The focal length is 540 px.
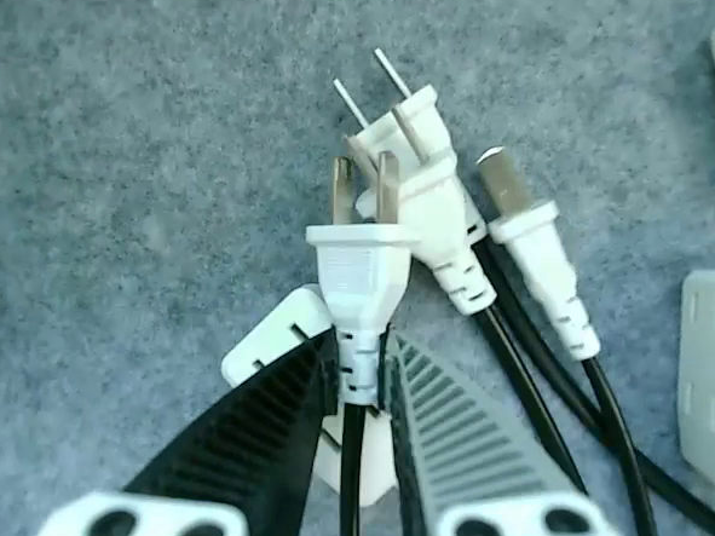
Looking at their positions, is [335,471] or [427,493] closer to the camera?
[427,493]

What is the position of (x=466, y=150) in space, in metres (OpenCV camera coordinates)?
(0.028, -0.030, 0.139)

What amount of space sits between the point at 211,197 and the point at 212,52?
0.124 ft

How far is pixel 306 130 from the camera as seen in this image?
0.143 m

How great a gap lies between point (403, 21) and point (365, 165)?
4.0cm

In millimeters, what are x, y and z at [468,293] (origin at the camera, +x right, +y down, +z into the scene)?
(27, 6, 132)

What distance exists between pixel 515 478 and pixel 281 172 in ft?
0.309

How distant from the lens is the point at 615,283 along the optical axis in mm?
137

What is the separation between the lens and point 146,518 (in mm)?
73

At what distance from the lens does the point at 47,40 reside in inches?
5.84

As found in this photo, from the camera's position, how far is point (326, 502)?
144mm

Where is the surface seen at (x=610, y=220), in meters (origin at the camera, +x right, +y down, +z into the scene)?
(0.063, -0.012, 0.137)

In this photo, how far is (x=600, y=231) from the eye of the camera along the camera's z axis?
0.137 meters

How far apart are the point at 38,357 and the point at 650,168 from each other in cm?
16.8

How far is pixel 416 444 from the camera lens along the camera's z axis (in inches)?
3.59

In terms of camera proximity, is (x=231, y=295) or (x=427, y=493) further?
(x=231, y=295)

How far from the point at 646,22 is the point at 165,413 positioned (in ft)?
0.522

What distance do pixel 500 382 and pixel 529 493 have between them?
6.1 cm

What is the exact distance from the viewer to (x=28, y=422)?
151 millimetres

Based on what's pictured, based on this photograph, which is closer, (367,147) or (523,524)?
(523,524)

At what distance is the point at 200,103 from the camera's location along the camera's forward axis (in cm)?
14.5
